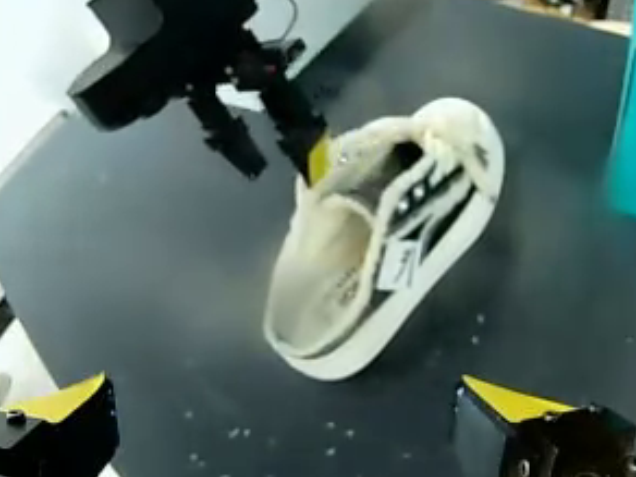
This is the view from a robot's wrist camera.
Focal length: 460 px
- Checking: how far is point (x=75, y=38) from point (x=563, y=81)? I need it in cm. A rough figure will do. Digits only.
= 155
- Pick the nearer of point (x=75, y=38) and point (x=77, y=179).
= point (x=77, y=179)
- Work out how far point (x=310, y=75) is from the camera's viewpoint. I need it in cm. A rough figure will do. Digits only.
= 54
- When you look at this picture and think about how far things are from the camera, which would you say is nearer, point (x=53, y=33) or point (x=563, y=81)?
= point (x=563, y=81)
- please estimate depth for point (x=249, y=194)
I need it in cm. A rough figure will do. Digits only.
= 46
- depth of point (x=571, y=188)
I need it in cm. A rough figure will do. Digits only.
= 35
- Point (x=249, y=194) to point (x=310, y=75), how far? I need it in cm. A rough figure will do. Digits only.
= 19
